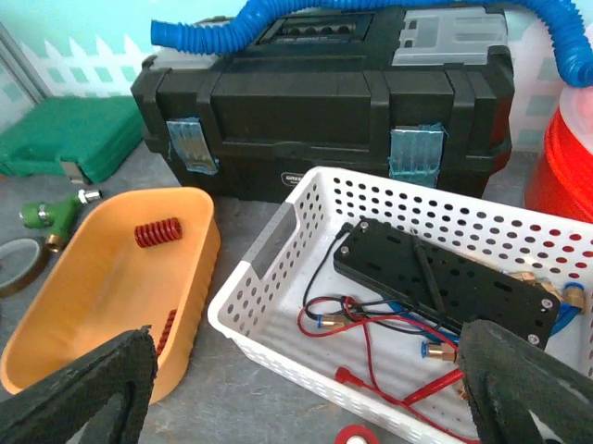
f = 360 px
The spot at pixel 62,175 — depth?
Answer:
approx. 59.9 centimetres
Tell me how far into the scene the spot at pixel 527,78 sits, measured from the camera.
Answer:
approx. 45.5 centimetres
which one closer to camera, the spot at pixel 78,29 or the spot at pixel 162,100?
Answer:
the spot at pixel 162,100
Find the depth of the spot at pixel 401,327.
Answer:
approx. 34.1 centimetres
